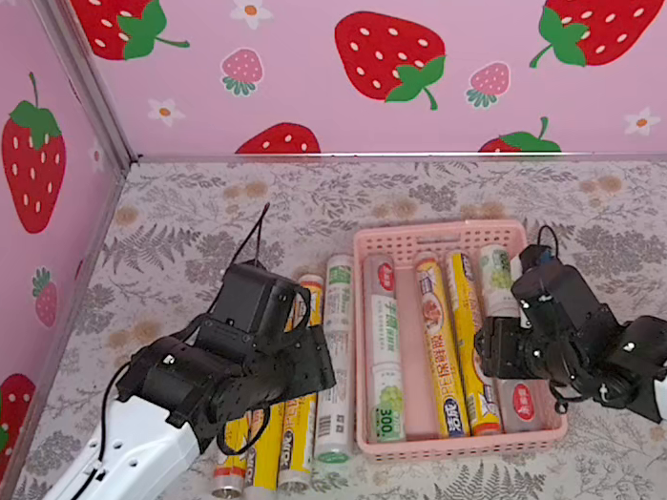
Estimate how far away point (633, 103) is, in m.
1.186
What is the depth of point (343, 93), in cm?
116.1
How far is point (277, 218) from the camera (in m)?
1.160
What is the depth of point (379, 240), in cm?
103.5
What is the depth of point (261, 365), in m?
0.628
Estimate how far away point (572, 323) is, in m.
0.635
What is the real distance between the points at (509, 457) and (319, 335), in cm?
32.9
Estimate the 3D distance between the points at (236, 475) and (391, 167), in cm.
58.0
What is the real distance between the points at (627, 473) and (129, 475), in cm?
63.4
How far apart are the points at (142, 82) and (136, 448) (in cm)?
80.7
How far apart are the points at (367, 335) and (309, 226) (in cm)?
25.2
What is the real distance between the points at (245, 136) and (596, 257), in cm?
63.2
